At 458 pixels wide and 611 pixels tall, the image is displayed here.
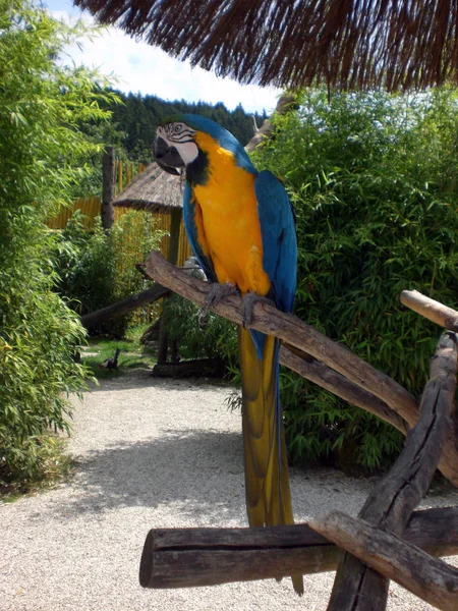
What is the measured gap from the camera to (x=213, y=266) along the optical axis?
1.49 meters

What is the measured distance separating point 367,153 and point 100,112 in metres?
1.48

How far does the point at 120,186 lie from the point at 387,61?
8.05m

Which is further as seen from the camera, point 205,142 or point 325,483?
point 325,483

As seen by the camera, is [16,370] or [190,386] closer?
[16,370]

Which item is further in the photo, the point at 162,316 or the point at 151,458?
the point at 162,316

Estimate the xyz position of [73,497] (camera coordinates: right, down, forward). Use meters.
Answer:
(-0.77, 0.95, 2.78)

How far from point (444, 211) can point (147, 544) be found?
8.55ft

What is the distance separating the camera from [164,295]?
538cm

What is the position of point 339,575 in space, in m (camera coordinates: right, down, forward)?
(0.13, 0.32, 0.66)

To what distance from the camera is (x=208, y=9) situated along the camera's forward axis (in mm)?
1240

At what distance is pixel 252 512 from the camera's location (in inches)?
42.2

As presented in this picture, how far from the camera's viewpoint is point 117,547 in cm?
228

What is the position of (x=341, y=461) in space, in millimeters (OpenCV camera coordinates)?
(645, 896, 3209)

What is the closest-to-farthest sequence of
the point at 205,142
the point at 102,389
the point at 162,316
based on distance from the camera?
1. the point at 205,142
2. the point at 102,389
3. the point at 162,316

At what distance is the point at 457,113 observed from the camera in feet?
9.69

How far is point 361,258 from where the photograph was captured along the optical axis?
9.91ft

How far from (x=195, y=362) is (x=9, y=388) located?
3.10 meters

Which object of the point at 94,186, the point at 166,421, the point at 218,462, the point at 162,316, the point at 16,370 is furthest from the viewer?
the point at 94,186

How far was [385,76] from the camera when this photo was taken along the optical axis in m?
1.55

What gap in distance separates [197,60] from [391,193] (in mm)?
1824

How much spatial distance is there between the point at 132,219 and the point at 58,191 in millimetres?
4803

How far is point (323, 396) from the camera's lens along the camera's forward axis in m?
3.02
